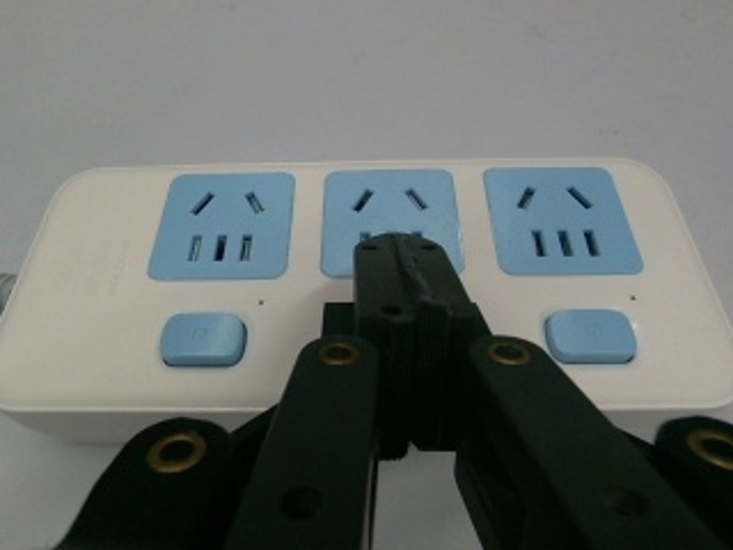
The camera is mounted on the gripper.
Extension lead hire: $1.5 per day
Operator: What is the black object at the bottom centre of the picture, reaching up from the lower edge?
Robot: It is a black gripper, most likely the one the camera is mounted on.
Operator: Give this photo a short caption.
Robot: Gripper over a white and blue power strip
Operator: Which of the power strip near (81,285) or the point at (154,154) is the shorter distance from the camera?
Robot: the power strip near (81,285)
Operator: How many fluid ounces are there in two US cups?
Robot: There are 16 US fluid ounces in two US cups.
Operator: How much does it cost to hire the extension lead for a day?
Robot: It costs $1.5 per day.
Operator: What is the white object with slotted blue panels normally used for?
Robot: Plugging in several electrical devices
